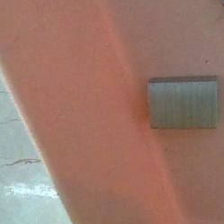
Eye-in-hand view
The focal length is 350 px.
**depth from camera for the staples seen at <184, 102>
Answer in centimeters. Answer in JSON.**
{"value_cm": 8.8}

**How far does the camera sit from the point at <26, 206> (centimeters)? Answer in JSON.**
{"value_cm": 12.0}

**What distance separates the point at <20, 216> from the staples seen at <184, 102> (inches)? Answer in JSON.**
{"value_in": 2.8}

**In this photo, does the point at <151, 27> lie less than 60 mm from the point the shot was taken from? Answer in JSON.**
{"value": false}

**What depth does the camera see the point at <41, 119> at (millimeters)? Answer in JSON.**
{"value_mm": 60}

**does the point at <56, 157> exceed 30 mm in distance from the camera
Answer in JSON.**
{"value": true}

